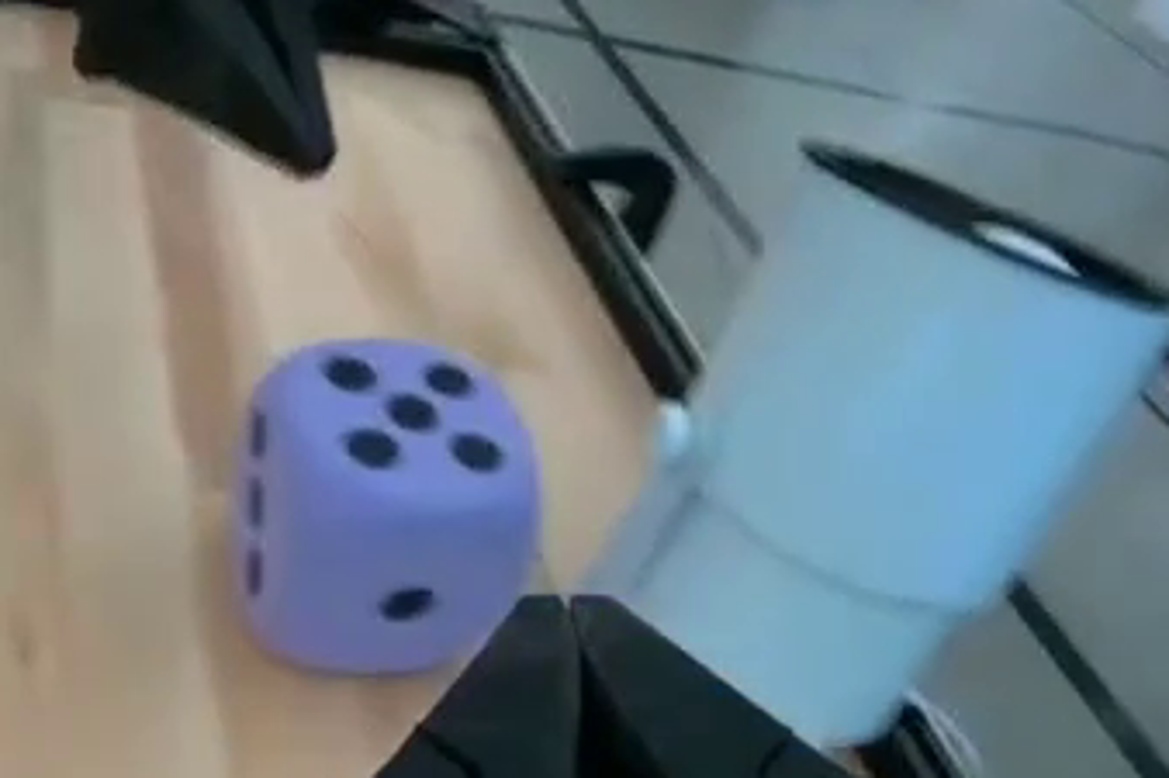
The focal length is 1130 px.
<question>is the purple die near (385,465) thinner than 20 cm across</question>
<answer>yep</answer>
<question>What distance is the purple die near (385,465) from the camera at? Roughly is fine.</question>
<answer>In camera coordinates, the purple die near (385,465) has a depth of 0.33 m.</answer>
